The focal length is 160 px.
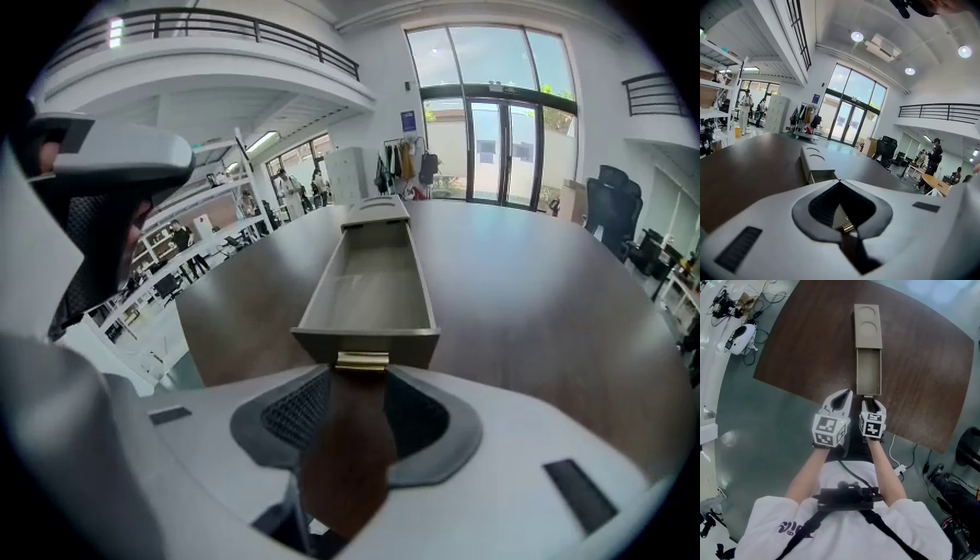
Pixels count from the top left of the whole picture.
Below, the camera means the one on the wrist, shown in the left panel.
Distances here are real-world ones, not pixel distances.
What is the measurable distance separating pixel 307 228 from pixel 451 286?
0.493m

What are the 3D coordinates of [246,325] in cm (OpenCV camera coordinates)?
(-16.4, 6.7, 21.8)

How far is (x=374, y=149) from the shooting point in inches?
132.57

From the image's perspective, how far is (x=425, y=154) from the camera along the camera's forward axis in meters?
2.711

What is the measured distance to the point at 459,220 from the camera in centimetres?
38.5

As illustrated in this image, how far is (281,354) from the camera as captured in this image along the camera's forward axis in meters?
0.171

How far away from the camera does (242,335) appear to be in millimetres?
204

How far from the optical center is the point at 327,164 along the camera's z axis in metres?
3.717

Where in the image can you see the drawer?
(372, 290)

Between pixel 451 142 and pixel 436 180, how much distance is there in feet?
3.241

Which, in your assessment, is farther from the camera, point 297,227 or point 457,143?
point 457,143

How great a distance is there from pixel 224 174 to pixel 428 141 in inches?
161.91

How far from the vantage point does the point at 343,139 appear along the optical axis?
137.44 inches

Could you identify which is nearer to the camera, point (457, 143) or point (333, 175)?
point (457, 143)

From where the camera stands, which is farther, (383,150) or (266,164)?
(266,164)

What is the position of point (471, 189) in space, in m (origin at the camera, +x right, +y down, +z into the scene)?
(2.801, -2.216, 3.160)

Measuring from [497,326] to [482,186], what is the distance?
4.641 metres

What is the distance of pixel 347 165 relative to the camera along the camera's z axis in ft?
11.609
